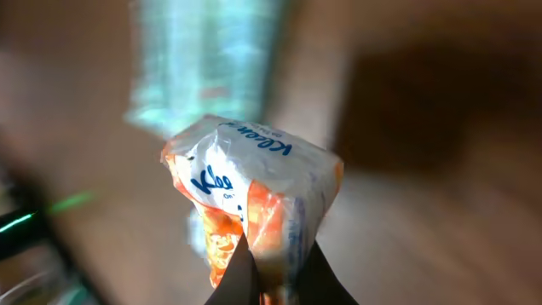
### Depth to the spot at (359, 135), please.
134 mm

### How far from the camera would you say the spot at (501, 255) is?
115 mm

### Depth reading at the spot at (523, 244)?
109 mm

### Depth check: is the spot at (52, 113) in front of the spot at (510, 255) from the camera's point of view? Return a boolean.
false

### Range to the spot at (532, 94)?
96 mm

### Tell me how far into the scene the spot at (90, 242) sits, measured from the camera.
385 mm

